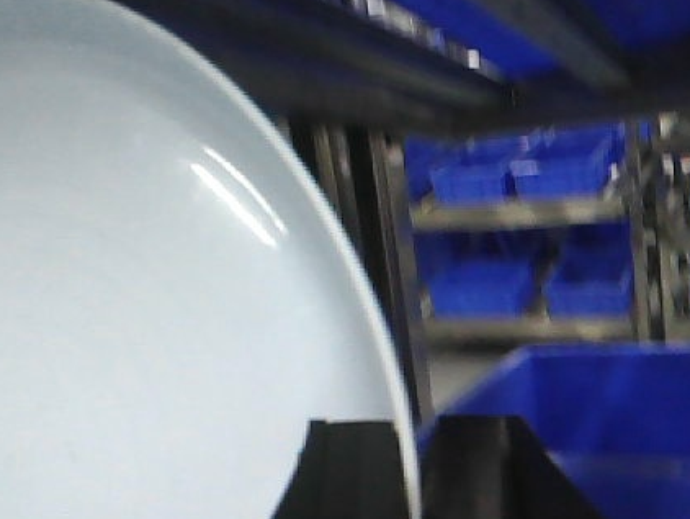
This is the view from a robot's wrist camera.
measured depth of the plate at pixel (x=100, y=346) (mm) ... 163
measured depth of the spot at (x=121, y=56) (mm) ... 171
measured depth of the spot at (x=337, y=406) (mm) ... 162
measured depth of the spot at (x=26, y=272) (mm) ... 161
